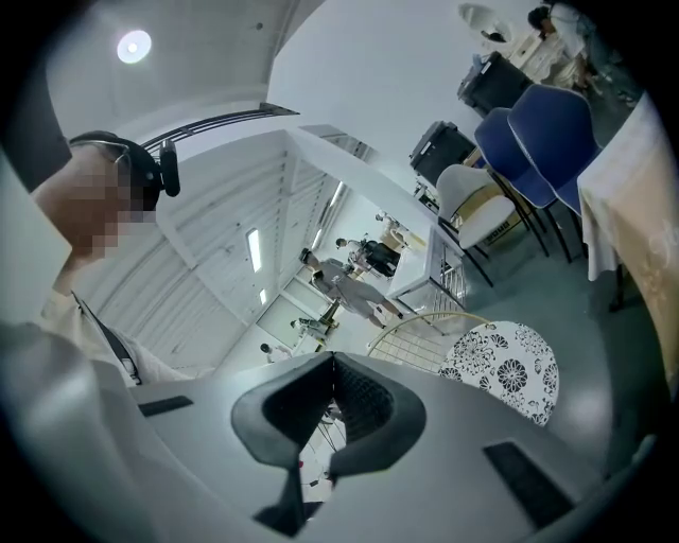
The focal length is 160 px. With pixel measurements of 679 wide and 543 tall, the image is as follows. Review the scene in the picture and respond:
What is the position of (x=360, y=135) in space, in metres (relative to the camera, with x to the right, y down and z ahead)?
(0.320, -1.787, 1.649)

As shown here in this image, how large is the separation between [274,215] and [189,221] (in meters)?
1.47

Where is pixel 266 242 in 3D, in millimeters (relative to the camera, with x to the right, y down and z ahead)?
(-1266, -607, 2810)

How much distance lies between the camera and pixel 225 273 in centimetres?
218.9

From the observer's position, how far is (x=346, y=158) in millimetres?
1404

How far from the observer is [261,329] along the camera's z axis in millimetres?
3865

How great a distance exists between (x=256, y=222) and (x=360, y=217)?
2506 millimetres

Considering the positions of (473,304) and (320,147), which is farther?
(320,147)

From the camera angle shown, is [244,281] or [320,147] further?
[244,281]

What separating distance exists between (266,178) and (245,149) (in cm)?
61.2

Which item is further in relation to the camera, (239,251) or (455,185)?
(239,251)

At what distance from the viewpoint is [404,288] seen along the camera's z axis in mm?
1259

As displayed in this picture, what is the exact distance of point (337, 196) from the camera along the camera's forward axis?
376.4cm

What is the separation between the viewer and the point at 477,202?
2.968 ft

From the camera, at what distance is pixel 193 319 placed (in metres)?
1.94

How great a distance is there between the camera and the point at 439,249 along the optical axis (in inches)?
50.34

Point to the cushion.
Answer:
(509,371)

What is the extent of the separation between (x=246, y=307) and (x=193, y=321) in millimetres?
1337
